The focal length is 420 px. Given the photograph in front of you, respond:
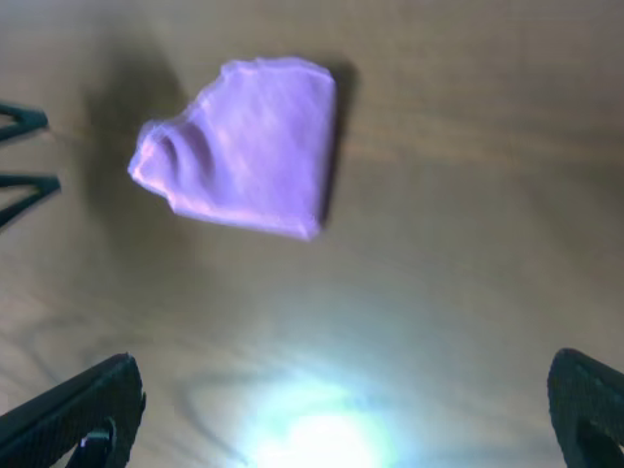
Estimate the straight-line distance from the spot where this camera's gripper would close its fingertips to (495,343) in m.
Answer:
0.217

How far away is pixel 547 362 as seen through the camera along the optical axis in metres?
0.259

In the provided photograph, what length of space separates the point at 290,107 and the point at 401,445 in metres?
0.259

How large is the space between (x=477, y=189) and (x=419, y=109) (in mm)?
80

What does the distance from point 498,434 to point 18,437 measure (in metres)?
0.273

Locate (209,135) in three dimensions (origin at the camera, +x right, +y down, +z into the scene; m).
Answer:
(-0.085, -0.083, 0.360)

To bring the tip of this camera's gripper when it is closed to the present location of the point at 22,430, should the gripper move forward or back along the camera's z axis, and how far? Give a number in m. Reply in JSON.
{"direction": "back", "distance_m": 0.028}

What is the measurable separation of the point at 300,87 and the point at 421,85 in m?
0.097

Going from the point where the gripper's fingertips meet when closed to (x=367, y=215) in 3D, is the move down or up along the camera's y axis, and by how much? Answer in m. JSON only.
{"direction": "up", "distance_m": 0.049}

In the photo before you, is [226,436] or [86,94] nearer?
[226,436]

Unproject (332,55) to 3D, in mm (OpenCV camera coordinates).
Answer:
(18, -158, 371)

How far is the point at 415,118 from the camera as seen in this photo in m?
0.328

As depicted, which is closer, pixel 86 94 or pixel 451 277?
pixel 451 277

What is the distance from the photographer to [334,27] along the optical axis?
1.233ft

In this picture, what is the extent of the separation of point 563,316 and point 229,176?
0.265 metres

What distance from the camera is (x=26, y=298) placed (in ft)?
1.498

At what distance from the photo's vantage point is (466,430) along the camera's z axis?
0.884 ft

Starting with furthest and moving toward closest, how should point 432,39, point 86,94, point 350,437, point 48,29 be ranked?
point 48,29 > point 86,94 > point 432,39 > point 350,437

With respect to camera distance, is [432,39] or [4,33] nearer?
[432,39]

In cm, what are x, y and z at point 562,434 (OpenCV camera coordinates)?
(5.2, 4.2, 8.5)

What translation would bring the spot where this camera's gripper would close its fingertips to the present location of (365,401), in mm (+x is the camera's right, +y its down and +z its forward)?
(33, 85, 204)

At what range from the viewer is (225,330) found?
0.355 meters

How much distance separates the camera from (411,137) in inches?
12.84

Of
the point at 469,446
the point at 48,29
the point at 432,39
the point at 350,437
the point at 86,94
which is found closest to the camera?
the point at 469,446

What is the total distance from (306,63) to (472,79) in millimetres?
148

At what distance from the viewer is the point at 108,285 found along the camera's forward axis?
16.39 inches

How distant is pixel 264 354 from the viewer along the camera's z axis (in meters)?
0.337
